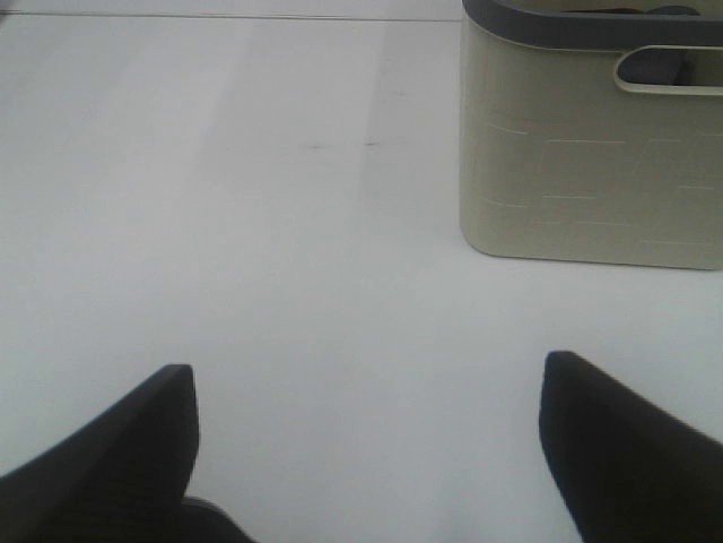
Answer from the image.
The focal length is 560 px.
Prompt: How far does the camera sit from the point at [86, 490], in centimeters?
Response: 7.5 cm

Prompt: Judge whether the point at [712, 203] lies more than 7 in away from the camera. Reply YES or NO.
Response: YES

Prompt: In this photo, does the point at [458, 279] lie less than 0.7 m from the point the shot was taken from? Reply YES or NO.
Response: YES

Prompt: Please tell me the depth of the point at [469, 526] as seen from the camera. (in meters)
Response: 0.327 m

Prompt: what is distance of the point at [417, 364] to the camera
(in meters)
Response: 0.392 m

